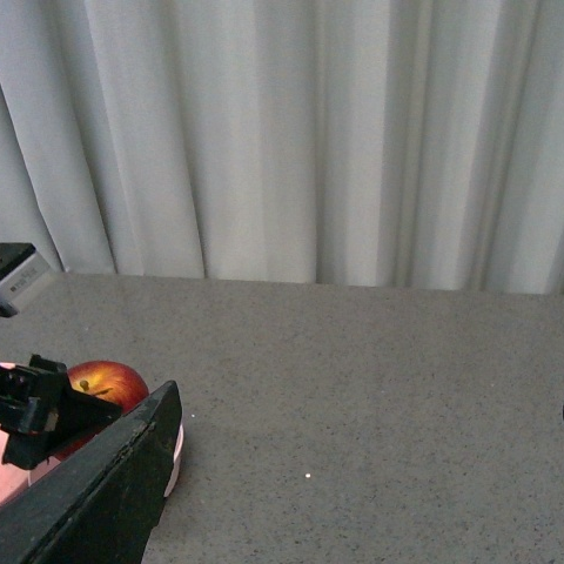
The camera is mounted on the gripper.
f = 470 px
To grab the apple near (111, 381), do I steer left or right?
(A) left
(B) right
(A)
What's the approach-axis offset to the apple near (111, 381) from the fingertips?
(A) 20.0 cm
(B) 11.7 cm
(A)
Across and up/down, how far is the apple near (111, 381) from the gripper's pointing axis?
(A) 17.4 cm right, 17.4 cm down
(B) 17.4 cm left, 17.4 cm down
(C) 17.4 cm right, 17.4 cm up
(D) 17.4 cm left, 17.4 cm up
(B)
